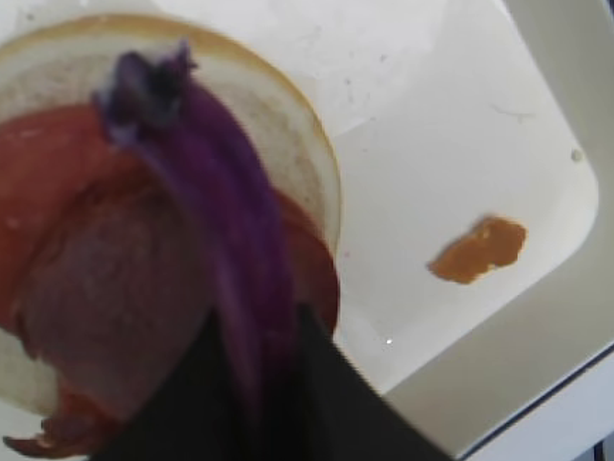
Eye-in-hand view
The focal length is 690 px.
Question: hey which is further back, the patty located at (x=108, y=298) or the spot at pixel (x=387, y=251)
Answer: the spot at pixel (x=387, y=251)

Question: Along the viewing direction, how far away is the spot at pixel (x=358, y=136)?
Answer: 165 mm

Question: The spot at pixel (x=27, y=229) nearer to the lens than the spot at pixel (x=335, y=195)?
Answer: yes

Question: Distance, the spot at pixel (x=358, y=136) to the patty located at (x=108, y=298)?
Answer: 72 mm

